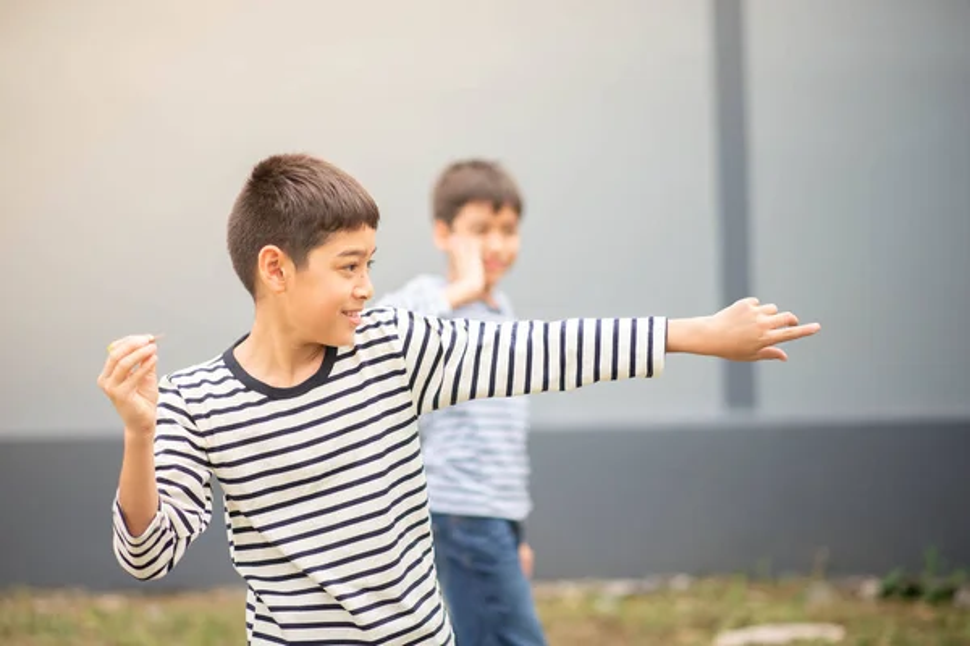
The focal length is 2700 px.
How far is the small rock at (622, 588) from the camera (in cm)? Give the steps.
Edge pixels: (602, 589), (639, 586)
True size ≈ 14.1 cm
Size in the image = √((639 - 602)² + (589 - 586)²) = 37 px
Distance = focal length · true size / size in the image = 2700 · 14.1 / 37 = 1028.9 cm
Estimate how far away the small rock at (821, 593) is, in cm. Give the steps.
Edge pixels: (805, 593), (837, 593)
True size ≈ 11.4 cm
Size in the image = 837 - 805 = 32 px
Distance = focal length · true size / size in the image = 2700 · 11.4 / 32 = 961.9 cm
